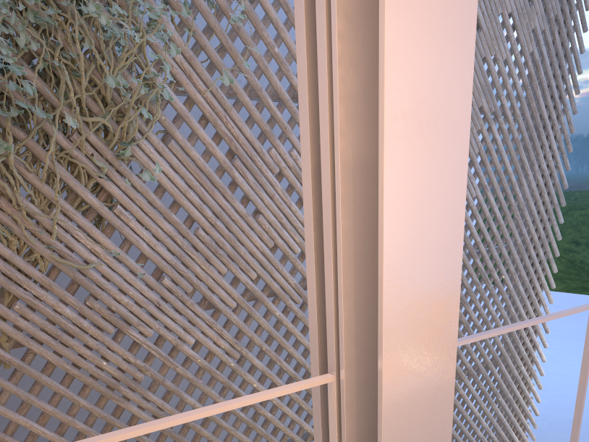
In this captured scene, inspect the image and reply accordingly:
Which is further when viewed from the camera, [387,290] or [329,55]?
[329,55]

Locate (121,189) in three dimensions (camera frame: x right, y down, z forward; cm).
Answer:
(-59, -9, 227)

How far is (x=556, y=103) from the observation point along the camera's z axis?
4.31 metres

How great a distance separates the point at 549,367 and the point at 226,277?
480cm

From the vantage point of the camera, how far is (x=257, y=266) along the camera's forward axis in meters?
2.64

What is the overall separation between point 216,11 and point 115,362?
1.32 metres

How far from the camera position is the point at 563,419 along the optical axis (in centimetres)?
538

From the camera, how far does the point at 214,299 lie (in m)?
2.49

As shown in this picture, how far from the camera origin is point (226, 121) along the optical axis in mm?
2559

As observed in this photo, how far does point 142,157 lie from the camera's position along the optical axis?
7.58ft

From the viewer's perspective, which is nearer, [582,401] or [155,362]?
[582,401]

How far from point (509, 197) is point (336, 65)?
3430mm

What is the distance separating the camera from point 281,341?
2.73 meters

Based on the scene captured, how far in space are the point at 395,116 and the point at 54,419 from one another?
3252 mm

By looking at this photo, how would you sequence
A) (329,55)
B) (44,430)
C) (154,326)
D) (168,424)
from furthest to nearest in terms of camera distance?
1. (154,326)
2. (44,430)
3. (329,55)
4. (168,424)

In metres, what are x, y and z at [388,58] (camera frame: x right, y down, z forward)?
(0.10, -0.16, 0.76)

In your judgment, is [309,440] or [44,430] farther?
[309,440]

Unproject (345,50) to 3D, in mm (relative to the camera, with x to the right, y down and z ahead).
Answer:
(61, -184, 830)

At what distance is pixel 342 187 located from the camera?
2.73 feet

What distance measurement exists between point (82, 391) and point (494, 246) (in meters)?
2.82

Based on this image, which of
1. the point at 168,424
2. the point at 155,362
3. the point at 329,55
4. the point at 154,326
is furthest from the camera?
the point at 155,362

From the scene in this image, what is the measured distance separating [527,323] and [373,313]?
0.42 metres

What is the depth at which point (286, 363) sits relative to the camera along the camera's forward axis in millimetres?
2755
